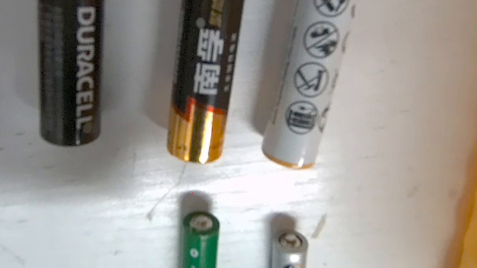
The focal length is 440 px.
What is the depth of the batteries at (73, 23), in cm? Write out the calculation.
Real span ≈ 1.3 cm
Edges: (37, 23), (103, 23)
Span in pixels = 103 − 37 = 66 px
Depth = focal length × real span ÷ span in pixels = 440 × 1.3 ÷ 66 = 8.7 cm
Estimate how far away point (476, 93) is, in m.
0.122
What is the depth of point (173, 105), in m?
0.102
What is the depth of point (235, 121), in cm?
11.5
